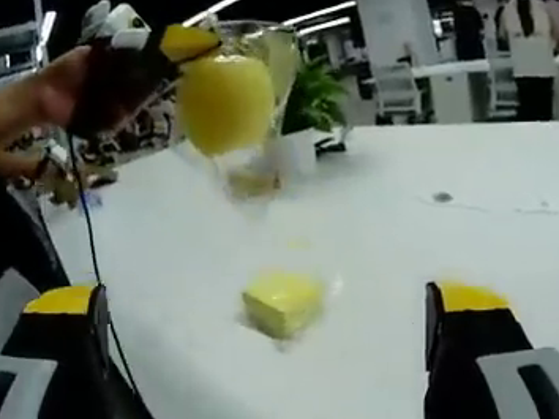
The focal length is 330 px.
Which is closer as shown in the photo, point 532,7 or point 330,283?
point 330,283

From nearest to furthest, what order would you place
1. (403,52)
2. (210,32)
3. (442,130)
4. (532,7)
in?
1. (210,32)
2. (442,130)
3. (532,7)
4. (403,52)

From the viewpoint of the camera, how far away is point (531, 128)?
786 millimetres

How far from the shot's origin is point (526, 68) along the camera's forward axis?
1869 millimetres

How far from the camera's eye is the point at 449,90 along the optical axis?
2.69 meters

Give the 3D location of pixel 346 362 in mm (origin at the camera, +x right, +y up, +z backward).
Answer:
(72, -168, -330)

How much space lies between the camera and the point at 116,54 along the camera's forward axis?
0.24 m

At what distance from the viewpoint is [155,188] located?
1127 mm

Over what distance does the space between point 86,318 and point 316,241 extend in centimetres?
51.9

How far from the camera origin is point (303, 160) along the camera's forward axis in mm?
899

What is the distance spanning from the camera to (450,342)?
7.8 cm

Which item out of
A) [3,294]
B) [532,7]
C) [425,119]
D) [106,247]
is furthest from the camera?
[425,119]

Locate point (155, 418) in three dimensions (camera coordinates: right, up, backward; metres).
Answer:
(-0.125, -0.232, -0.291)

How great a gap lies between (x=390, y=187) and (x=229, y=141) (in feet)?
1.81

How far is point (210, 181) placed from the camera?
1.08 meters

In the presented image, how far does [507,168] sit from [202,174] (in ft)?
3.20

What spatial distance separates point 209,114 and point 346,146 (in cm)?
92.9

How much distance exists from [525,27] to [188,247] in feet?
8.67

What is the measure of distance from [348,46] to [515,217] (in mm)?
5484

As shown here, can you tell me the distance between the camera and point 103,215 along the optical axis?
0.95 m

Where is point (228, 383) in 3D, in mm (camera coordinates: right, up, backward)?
(-53, -197, -334)

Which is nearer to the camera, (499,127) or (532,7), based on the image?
(499,127)

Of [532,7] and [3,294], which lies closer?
[3,294]
